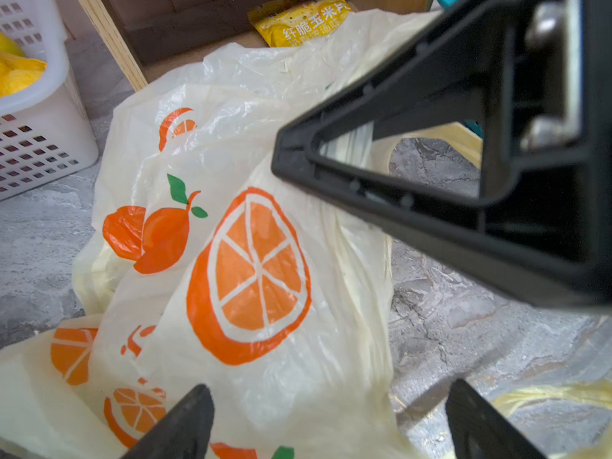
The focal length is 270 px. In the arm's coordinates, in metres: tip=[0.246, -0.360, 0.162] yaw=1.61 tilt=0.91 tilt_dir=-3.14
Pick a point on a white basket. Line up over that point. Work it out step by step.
White basket: at (20, 139)
Spot straight below the gripper: (316, 387)
Offset right in the image ≈ -0.247 m
Offset up in the image ≈ 0.173 m
Image right, in the arm's axes = (cos(yaw), sin(yaw)) = (cos(1.61), sin(1.61)) = (-0.039, 0.999)
Image up, in the arm's axes = (-sin(yaw), cos(yaw)) = (-0.999, -0.039)
Move = offset right × image right + offset up × image up = -0.247 × (-0.039, 0.999) + 0.173 × (-0.999, -0.039) = (-0.163, -0.254) m
Goal = tip + move = (0.246, -0.360) + (-0.163, -0.254) = (0.083, -0.614) m
Distance to move = √((-0.163)² + (-0.254)²) = 0.302 m
Lined up to begin with (within 0.02 m)? 0.302 ≥ 0.02, so no
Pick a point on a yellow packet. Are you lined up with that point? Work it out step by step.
Yellow packet: at (289, 22)
Spot straight below the gripper: (316, 387)
Offset right in the image ≈ -0.041 m
Offset up in the image ≈ 0.380 m
Image right, in the arm's axes = (cos(yaw), sin(yaw)) = (cos(1.61), sin(1.61)) = (-0.039, 0.999)
Image up, in the arm's axes = (-sin(yaw), cos(yaw)) = (-0.999, -0.039)
Move = offset right × image right + offset up × image up = -0.041 × (-0.039, 0.999) + 0.380 × (-0.999, -0.039) = (-0.378, -0.056) m
Goal = tip + move = (0.246, -0.360) + (-0.378, -0.056) = (-0.132, -0.416) m
Distance to move = √((-0.378)² + (-0.056)²) = 0.382 m
Lined up (within 0.02 m)? 0.382 ≥ 0.02, so no
